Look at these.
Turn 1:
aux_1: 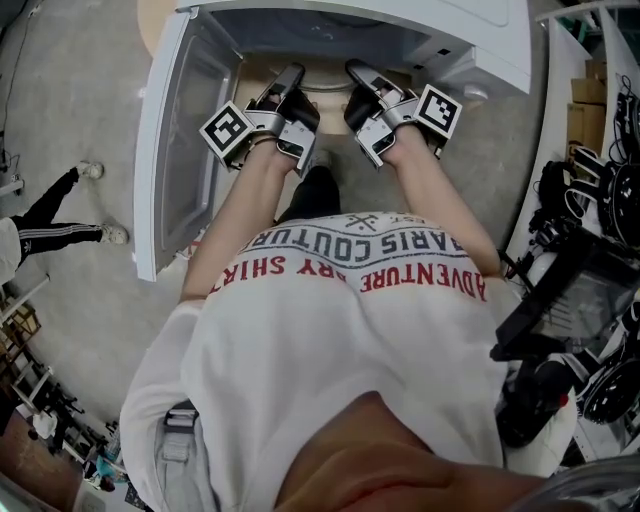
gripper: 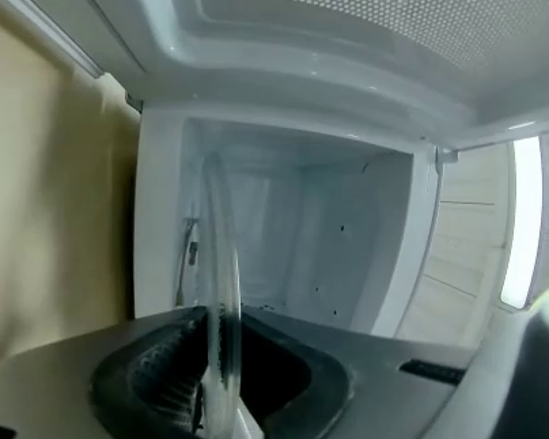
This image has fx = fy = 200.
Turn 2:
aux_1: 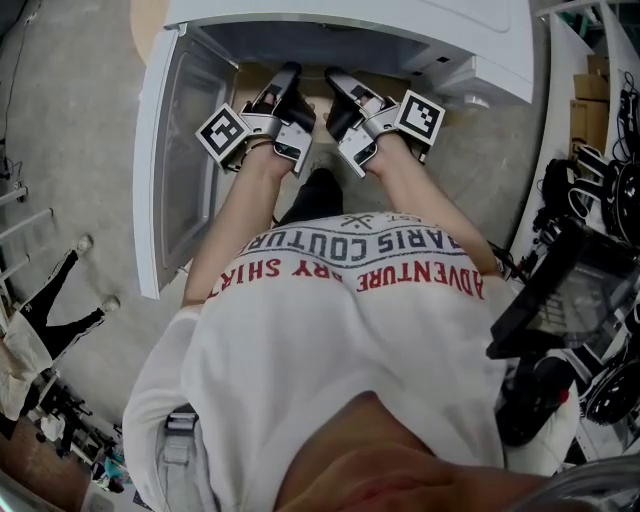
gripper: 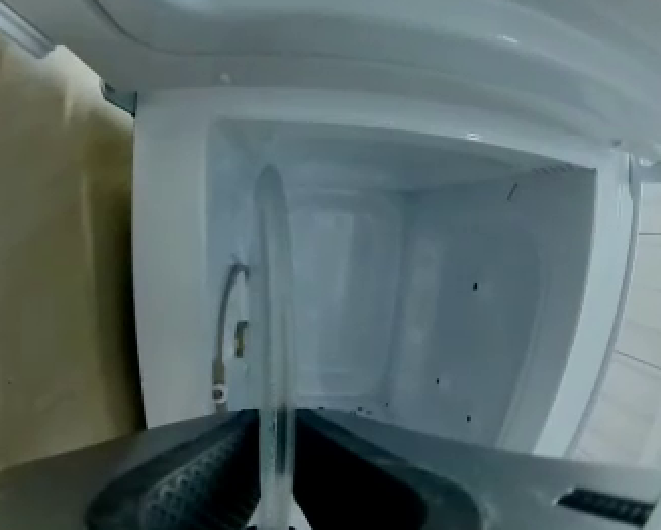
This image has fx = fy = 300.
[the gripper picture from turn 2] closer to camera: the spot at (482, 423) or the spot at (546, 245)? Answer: The spot at (546, 245).
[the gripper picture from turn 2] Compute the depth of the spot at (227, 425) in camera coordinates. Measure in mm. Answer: Around 84 millimeters.
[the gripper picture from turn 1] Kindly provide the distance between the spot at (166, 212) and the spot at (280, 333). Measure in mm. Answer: Around 82 millimeters.
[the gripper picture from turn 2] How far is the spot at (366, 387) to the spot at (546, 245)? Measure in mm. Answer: Around 254 millimeters.
